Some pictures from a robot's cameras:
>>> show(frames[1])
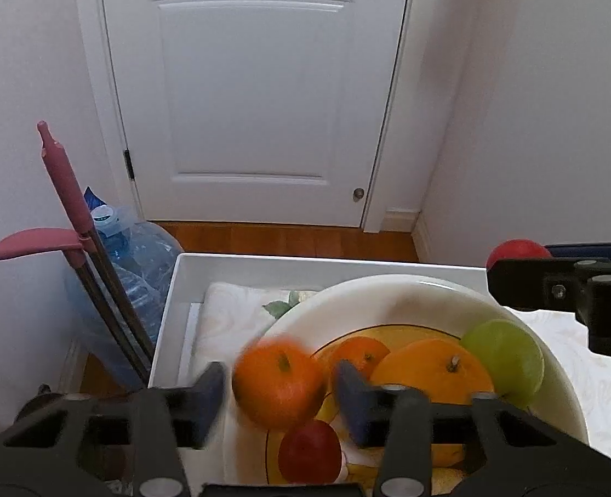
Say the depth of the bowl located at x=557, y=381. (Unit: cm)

About 20.2 centimeters from the camera.

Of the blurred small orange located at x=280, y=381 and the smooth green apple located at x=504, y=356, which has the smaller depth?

The blurred small orange is in front.

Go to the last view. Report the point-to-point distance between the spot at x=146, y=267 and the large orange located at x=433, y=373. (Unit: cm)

Approximately 67.4 centimeters.

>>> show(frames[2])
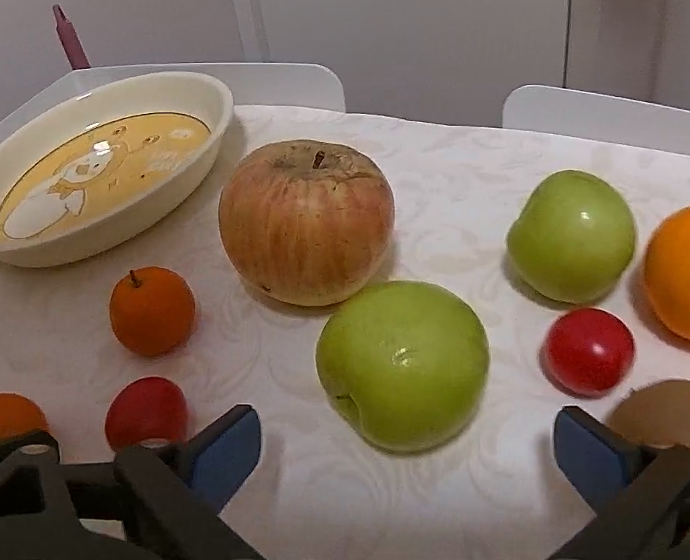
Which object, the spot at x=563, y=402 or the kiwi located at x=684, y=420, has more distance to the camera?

The spot at x=563, y=402 is farther.

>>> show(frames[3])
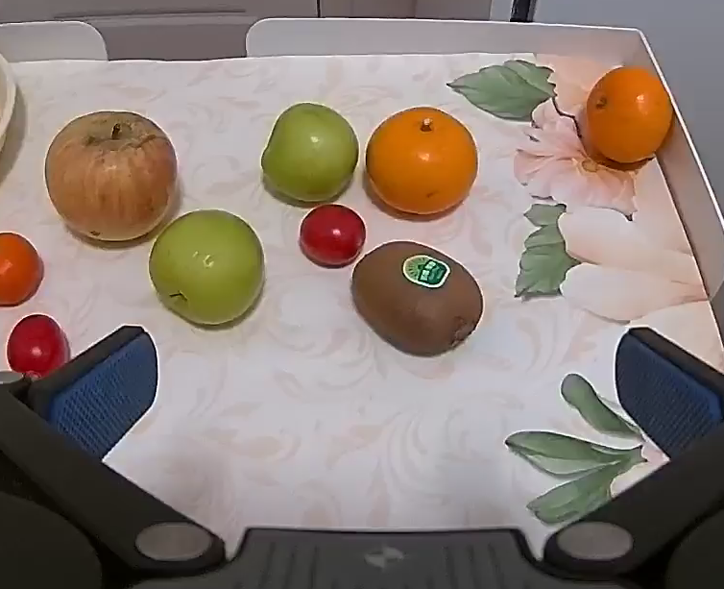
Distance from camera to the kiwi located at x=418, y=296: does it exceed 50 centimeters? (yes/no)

no

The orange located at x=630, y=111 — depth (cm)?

The depth is 38.5 centimeters.

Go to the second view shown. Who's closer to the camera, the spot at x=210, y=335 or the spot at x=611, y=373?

Closer: the spot at x=611, y=373

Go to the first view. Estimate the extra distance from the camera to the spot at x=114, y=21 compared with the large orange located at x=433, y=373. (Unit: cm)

By about 68.9 centimeters.

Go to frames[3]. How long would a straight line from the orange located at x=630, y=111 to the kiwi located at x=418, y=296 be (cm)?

Somewhere around 17.8 centimeters.

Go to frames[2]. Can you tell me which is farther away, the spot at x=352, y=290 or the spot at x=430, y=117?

Looks like the spot at x=430, y=117.

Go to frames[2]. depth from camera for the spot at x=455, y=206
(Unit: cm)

Close to 27.2 centimeters.

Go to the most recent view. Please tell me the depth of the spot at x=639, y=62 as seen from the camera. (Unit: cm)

44.2 centimeters or so.

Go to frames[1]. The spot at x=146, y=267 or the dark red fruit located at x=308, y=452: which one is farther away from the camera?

Looks like the spot at x=146, y=267.

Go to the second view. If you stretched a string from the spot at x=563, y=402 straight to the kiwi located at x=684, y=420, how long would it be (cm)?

Around 5.4 centimeters.

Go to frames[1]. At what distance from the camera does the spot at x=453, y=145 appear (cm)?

About 108.5 centimeters.

